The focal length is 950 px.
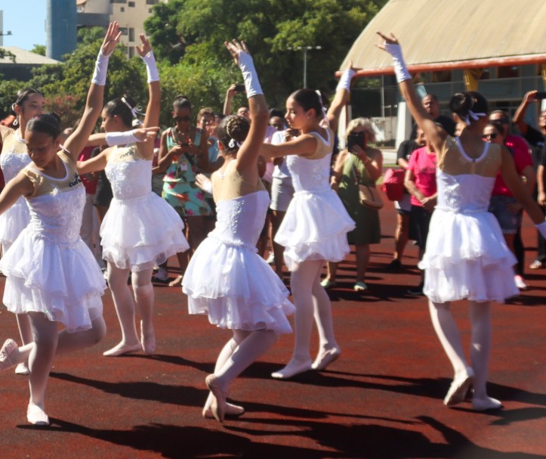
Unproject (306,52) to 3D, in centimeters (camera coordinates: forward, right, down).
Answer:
(7069, 255, -1323)

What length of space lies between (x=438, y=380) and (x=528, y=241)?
934cm

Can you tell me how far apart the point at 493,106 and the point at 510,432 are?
1628 inches

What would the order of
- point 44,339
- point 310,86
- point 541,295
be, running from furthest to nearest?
point 310,86 → point 541,295 → point 44,339

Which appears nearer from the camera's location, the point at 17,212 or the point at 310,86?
the point at 17,212

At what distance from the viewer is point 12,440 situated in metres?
5.59

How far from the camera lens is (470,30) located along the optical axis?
40136 millimetres

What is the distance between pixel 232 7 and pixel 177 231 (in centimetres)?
6900

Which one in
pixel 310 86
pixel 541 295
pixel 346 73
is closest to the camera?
pixel 346 73

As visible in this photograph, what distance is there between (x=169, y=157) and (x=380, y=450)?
547 cm

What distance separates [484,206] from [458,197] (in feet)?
0.63

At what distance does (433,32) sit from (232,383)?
121 ft

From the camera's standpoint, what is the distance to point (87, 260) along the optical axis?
5.93 m

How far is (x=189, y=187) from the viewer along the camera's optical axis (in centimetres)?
1121

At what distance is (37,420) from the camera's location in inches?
230

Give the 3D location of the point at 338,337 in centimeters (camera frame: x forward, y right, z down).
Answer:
(869, 60, 98)

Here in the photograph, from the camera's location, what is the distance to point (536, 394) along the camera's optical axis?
6760mm

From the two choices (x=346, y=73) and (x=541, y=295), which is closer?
(x=346, y=73)

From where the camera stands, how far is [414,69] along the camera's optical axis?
4124 centimetres

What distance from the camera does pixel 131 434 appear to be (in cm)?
576

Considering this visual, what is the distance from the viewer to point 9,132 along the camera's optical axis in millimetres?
7895

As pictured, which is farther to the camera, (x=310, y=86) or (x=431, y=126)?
(x=310, y=86)

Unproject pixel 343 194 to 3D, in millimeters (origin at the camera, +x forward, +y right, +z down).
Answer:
(11440, 856, -420)
